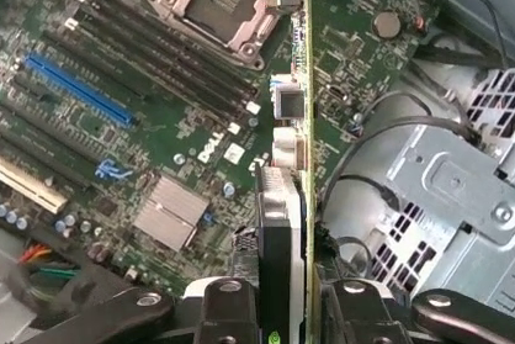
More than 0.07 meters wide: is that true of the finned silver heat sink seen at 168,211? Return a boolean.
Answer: false
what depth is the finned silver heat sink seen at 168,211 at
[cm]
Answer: 36.2
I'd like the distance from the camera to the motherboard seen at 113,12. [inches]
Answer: 14.2
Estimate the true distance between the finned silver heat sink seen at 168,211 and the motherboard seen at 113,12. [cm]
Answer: 15.4
